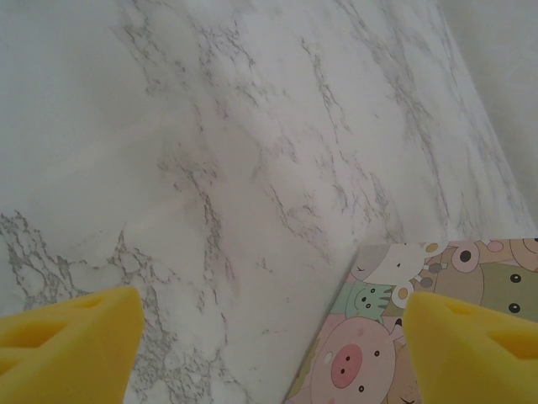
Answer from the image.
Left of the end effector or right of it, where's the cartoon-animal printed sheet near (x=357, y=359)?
right

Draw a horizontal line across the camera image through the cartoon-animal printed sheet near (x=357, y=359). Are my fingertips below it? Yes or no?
No

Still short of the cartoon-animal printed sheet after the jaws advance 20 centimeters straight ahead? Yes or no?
No

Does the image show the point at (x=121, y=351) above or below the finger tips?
Below

